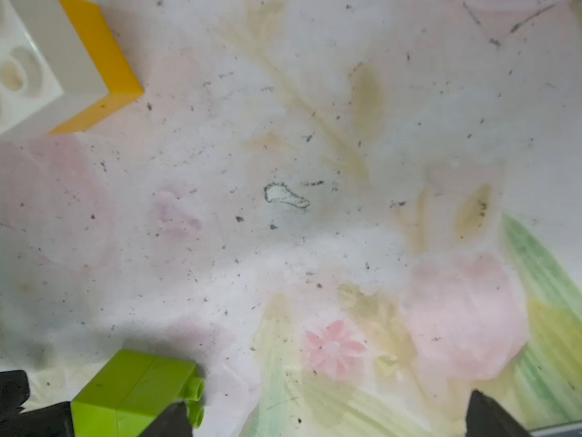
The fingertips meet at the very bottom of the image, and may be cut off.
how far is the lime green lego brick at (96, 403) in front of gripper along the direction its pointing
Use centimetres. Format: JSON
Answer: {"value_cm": 3.3}
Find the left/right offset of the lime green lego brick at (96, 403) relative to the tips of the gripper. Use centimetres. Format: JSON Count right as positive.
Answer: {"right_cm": -9.6}
